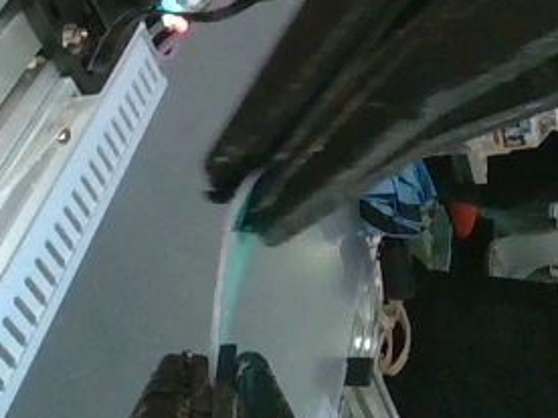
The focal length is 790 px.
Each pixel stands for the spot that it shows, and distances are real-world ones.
The distance separating point (504, 47) and point (314, 324) is roughly 60.2 centimeters.
The camera's distance to point (120, 221) comes out to 42.8 centimeters.
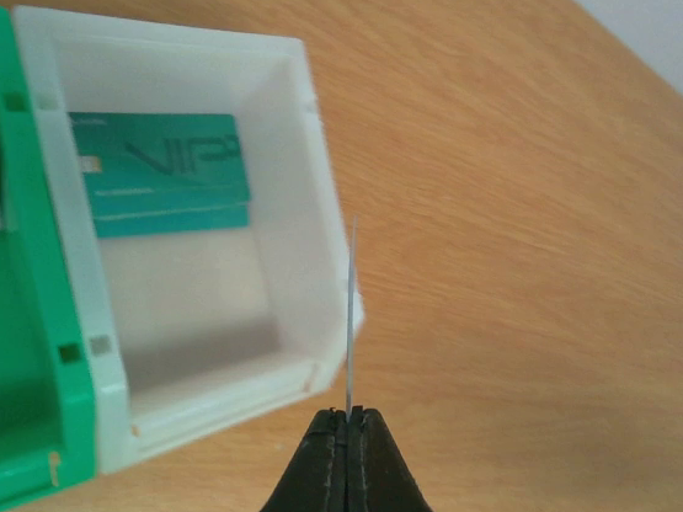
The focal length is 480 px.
The distance separating point (353, 241) and point (16, 209) is roughly 20.7 centimeters.
The camera's distance to point (15, 209) comes out to 16.5 centimeters.
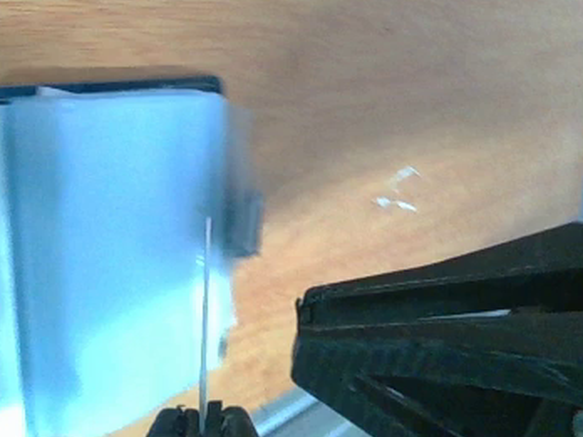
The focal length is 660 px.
The distance separating point (339, 109) and point (230, 220) is roughly 9.2 centimeters.
The camera's distance to point (255, 168) comes out to 24.7 centimeters.
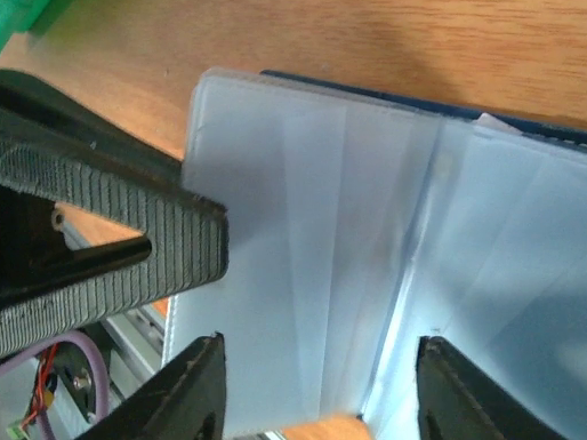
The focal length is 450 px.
The distance separating point (529, 191) and point (13, 399) is roughly 58.3 centimeters.
The camera's distance to point (178, 182) comes out to 10.8 centimeters.
